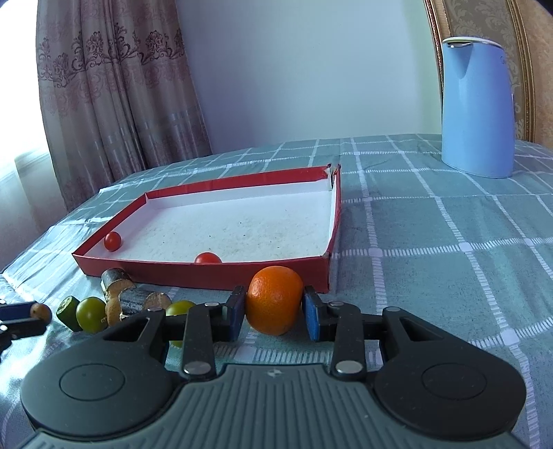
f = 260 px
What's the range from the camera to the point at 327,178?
The point at 327,178 sits about 33.5 centimeters away.
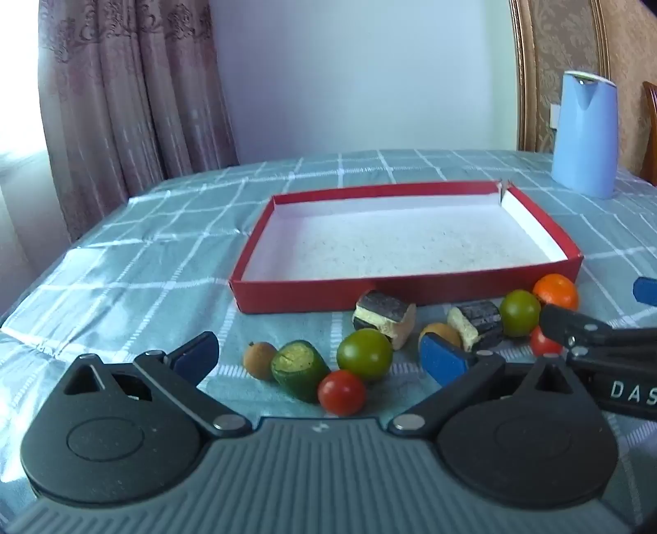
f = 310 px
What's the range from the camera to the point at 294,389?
The point at 294,389 sits about 16.6 centimeters away.
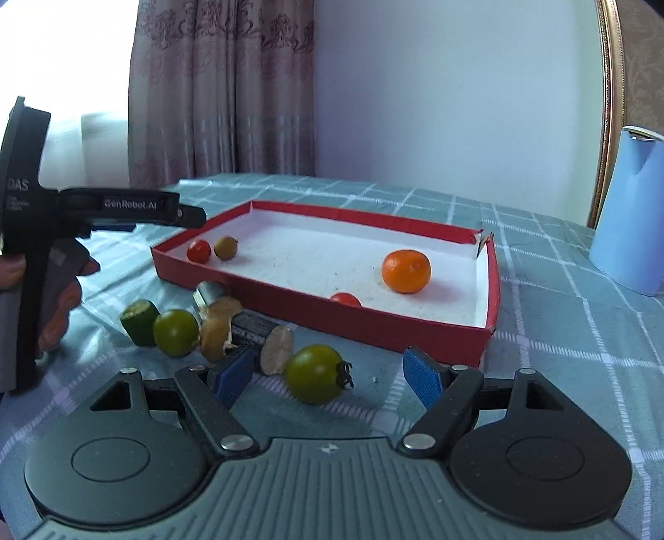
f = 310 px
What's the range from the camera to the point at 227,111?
The point at 227,111 sits about 101.2 centimeters away.
